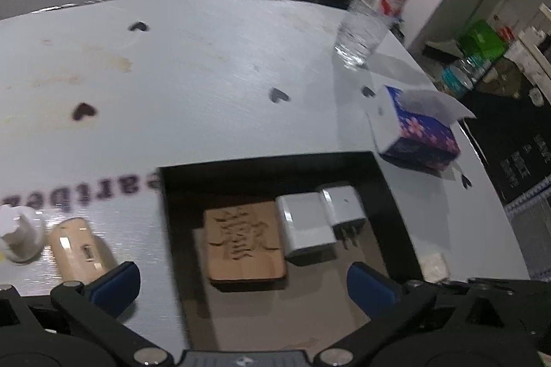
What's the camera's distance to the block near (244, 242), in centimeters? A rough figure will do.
26 centimeters
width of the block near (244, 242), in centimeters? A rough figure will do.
7 centimeters
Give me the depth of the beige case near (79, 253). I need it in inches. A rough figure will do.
8 inches
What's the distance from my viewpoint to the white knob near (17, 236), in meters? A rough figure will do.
0.21 meters
